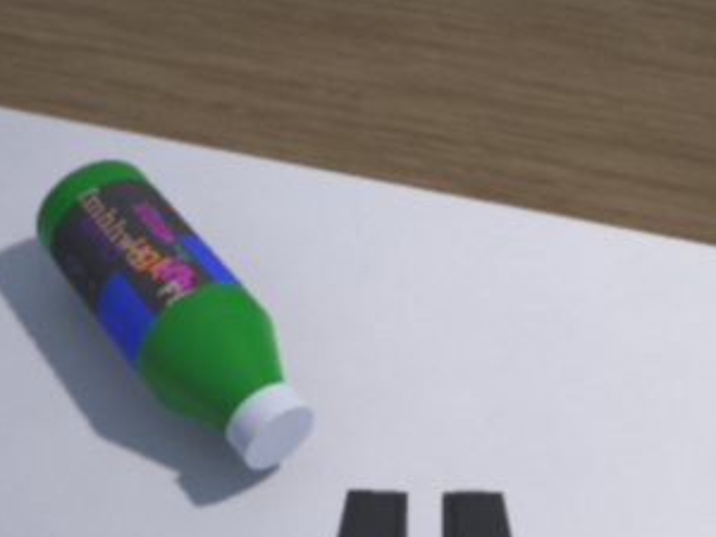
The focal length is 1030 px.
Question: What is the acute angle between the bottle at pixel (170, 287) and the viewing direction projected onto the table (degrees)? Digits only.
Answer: 37

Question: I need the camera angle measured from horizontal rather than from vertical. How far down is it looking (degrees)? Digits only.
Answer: 47

